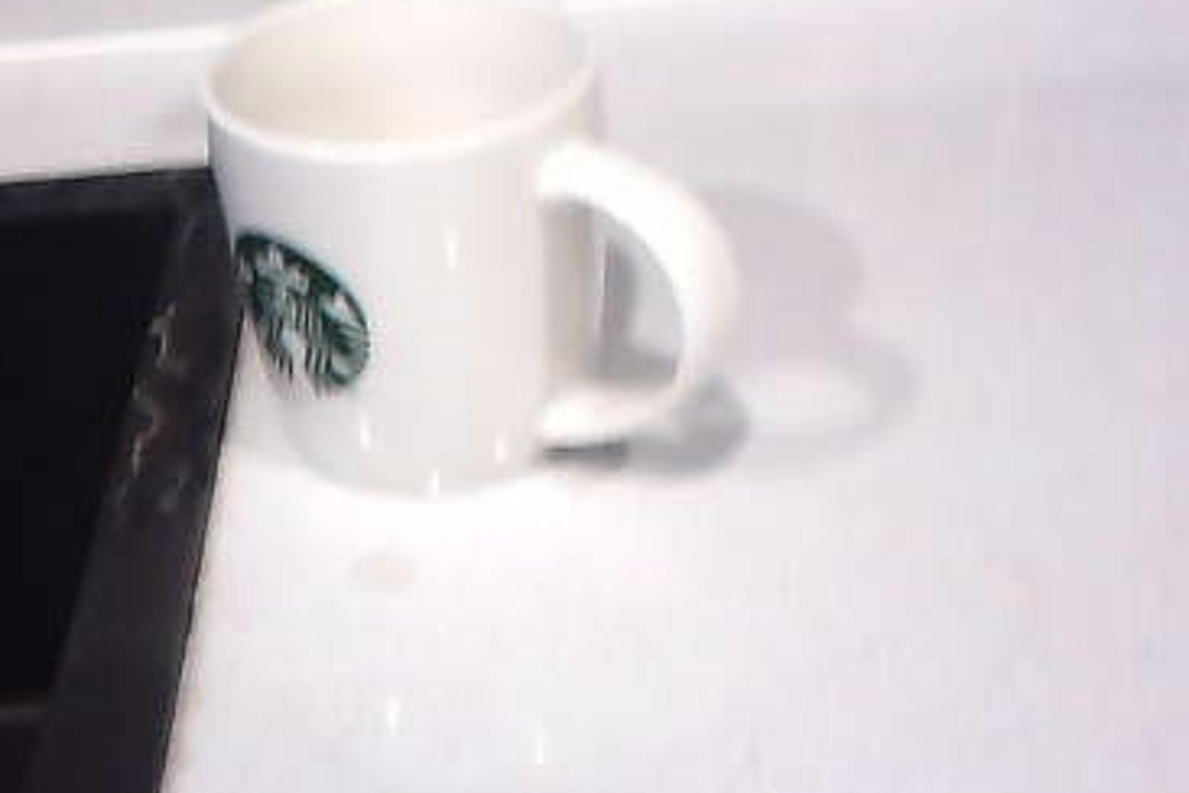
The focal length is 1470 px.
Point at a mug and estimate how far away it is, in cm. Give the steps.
Pixel: (410, 229)
Edge pixels: (239, 280), (652, 167)
Size in the image = sqrt((652 - 239)^2 + (280 - 167)^2) = 428 px
Physical size: about 9.2 cm
Depth = focal length * physical size / size in the image = 1470 * 9.2 / 428 = 31.6 cm
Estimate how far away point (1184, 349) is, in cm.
35.7
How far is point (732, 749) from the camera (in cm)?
27.1
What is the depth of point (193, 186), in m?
0.452
